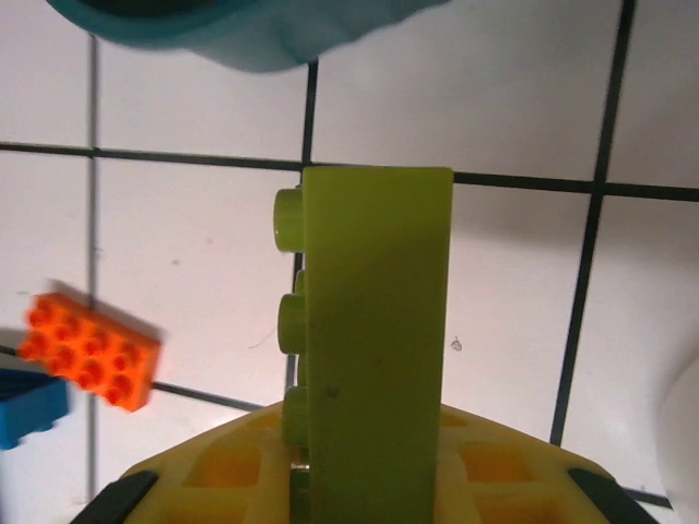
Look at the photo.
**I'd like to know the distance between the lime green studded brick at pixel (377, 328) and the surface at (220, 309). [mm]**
131 millimetres

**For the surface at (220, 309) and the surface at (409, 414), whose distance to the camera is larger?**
the surface at (220, 309)

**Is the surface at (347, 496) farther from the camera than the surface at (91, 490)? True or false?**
false

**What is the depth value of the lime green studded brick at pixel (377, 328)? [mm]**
60 millimetres

